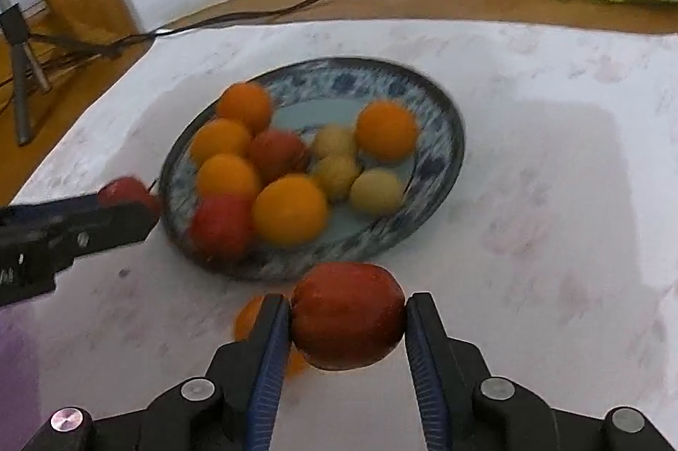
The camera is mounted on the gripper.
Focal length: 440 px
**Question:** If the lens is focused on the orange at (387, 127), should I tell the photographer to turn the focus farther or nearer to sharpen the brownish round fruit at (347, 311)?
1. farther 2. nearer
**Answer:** 2

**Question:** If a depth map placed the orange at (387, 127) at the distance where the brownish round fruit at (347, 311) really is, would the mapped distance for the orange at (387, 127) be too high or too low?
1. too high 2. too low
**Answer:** 2

